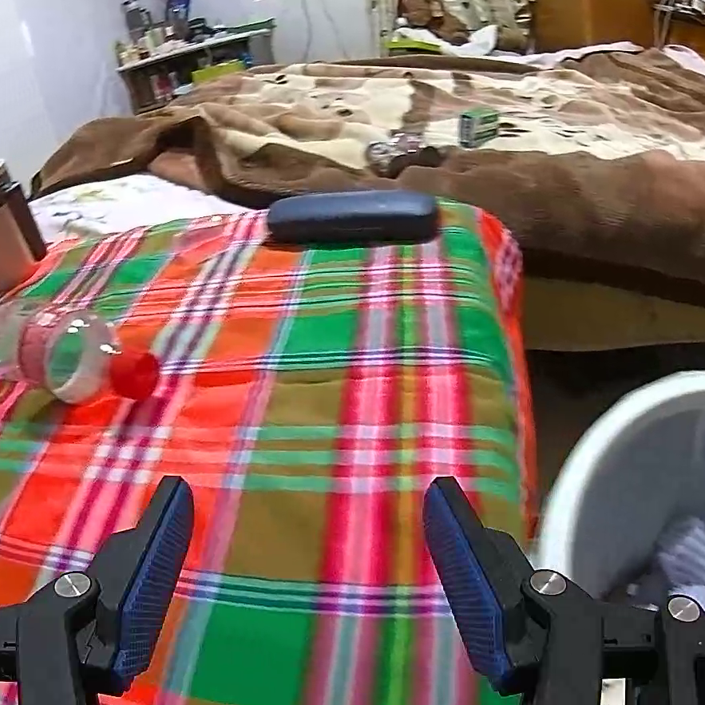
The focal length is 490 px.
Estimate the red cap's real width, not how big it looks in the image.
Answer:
2.8 cm.
